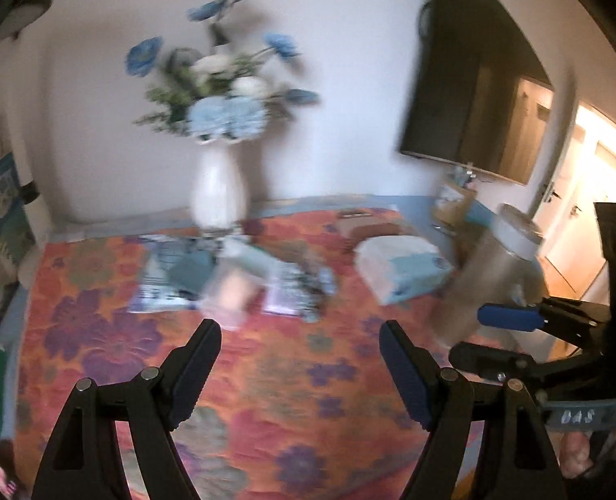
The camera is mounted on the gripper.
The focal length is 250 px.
How far is it from the point at (401,238) over to the point at (156,261) in centimeters?
Answer: About 35.7 cm, straight-line.
what is distance of the point at (300,329) to the camera
I need it in centimeters.
Answer: Depth: 29.1 cm.
Estimate how far the point at (291,328) lies from the point at (417,145) in the physical scene. I need it in centimeters.
Answer: Straight line: 44.3 cm.
Next: the point at (156,261) or the point at (87,178), which is closer to the camera?
Answer: The point at (156,261), it seems.
